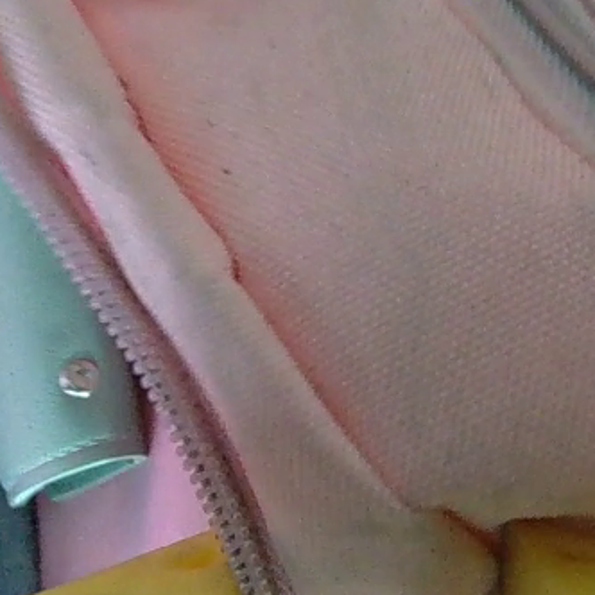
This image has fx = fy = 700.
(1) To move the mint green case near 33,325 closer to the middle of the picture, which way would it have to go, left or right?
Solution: right
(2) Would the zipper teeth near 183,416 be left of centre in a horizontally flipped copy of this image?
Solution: no
